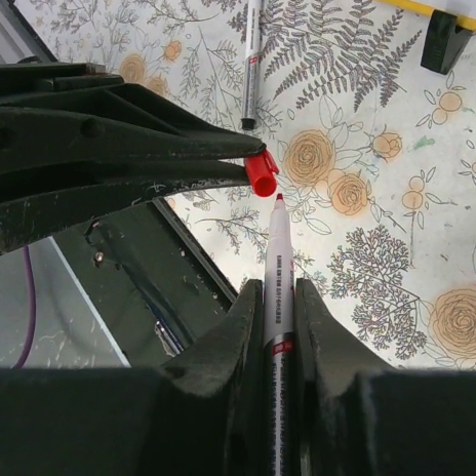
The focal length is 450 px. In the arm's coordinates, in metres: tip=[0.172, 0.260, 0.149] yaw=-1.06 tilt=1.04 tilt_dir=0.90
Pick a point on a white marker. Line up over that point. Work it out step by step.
White marker: at (279, 338)
Going straight down, the gripper lands at: (413, 274)
Gap right in the image ~ 0.021 m, after correcting for the viewing angle (in raw pixels, the point is left of the landing spot)
Gap up in the image ~ -0.009 m
Image right, in the arm's axes = (cos(yaw), sin(yaw)) = (cos(-1.06), sin(-1.06)) = (0.489, -0.872)
Image up, in the arm's axes = (-sin(yaw), cos(yaw)) = (0.872, 0.489)
Move = gap right * image right + gap up * image up = 0.021 * (0.489, -0.872) + (-0.009) * (0.872, 0.489) = (0.002, -0.023) m
Goal = tip + move = (0.172, 0.260) + (0.002, -0.023) = (0.174, 0.237) m
Distance to move = sqrt(0.002**2 + (-0.023)**2) = 0.023 m
Lined up to begin with (within 0.02 m)? 0.023 >= 0.02, so no
